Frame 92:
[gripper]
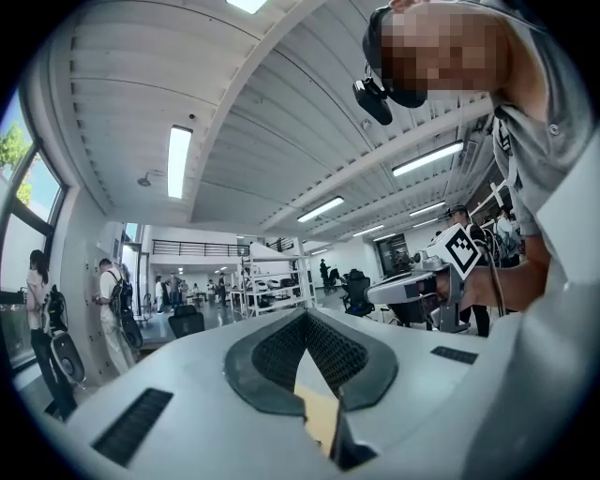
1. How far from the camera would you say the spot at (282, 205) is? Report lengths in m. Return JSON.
{"estimate_m": 3.10}
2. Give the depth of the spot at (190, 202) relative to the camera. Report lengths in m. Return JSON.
{"estimate_m": 2.02}
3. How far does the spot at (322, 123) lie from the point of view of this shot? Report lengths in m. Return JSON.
{"estimate_m": 1.36}
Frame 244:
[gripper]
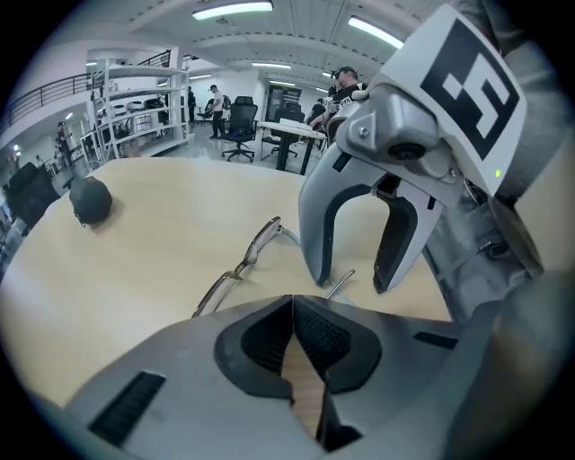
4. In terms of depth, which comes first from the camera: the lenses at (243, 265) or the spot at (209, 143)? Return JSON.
{"estimate": "lenses at (243, 265)"}
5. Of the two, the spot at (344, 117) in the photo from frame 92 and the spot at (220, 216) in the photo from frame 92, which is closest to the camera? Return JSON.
{"estimate": "spot at (344, 117) in the photo from frame 92"}
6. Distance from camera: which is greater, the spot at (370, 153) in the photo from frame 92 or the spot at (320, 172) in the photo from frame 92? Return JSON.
{"estimate": "spot at (320, 172) in the photo from frame 92"}
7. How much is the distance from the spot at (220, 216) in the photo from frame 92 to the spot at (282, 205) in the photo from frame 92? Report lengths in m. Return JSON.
{"estimate_m": 1.49}
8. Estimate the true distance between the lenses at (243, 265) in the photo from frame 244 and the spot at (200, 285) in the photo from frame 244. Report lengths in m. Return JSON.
{"estimate_m": 0.04}
